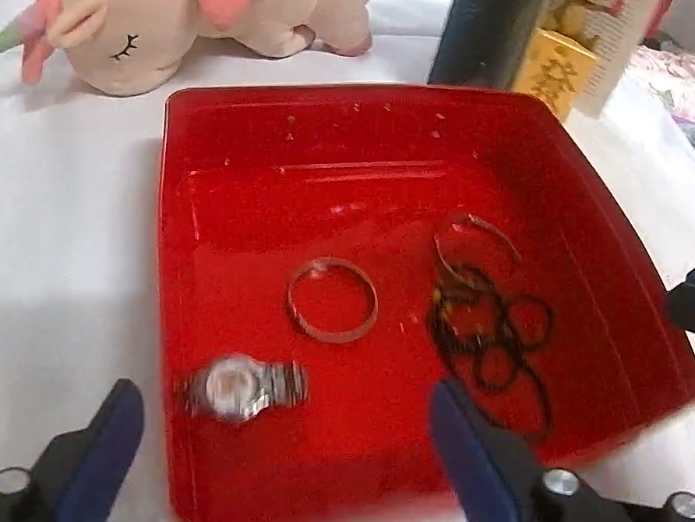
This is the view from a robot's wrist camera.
In the photo, the silver wristwatch appears, relative to the red tray seen at [362, 138], more to the left.
the on-screen vertical direction for getting the silver wristwatch to the red tray seen at [362, 138] is up
